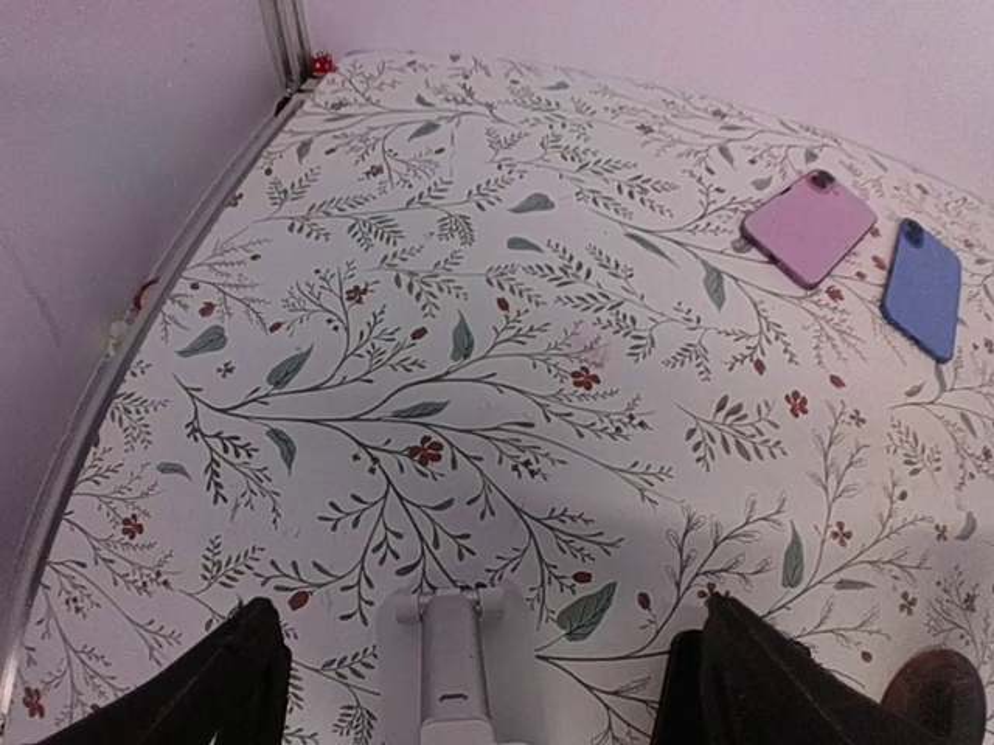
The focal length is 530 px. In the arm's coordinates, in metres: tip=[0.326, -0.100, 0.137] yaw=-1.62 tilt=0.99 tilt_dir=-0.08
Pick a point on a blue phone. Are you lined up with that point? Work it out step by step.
Blue phone: pixel (920, 303)
Going straight down, the gripper lands at: (482, 643)
Error right in the image ≈ 0.328 m
Error up in the image ≈ 0.197 m
Image right, in the arm's axes = (cos(yaw), sin(yaw)) = (cos(-1.62), sin(-1.62)) = (-0.049, -0.999)
Image up, in the arm's axes = (-sin(yaw), cos(yaw)) = (0.999, -0.049)
Move = error right × image right + error up × image up = 0.328 × (-0.049, -0.999) + 0.197 × (0.999, -0.049) = (0.181, -0.337) m
New position = tip + move = (0.326, -0.100) + (0.181, -0.337) = (0.507, -0.437) m
Distance to move = √(0.181² + (-0.337)²) = 0.383 m
Lined up (within 0.02 m)? 0.383 ≥ 0.02, so no
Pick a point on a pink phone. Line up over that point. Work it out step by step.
Pink phone: pixel (813, 224)
Going straight down, the gripper lands at: (482, 643)
Error right in the image ≈ 0.245 m
Error up in the image ≈ 0.264 m
Image right, in the arm's axes = (cos(yaw), sin(yaw)) = (cos(-1.62), sin(-1.62)) = (-0.049, -0.999)
Image up, in the arm's axes = (-sin(yaw), cos(yaw)) = (0.999, -0.049)
Move = error right × image right + error up × image up = 0.245 × (-0.049, -0.999) + 0.264 × (0.999, -0.049) = (0.252, -0.258) m
New position = tip + move = (0.326, -0.100) + (0.252, -0.258) = (0.578, -0.358) m
Distance to move = √(0.252² + (-0.258)²) = 0.361 m
Lined up already (within 0.02 m)? 0.361 ≥ 0.02, so no
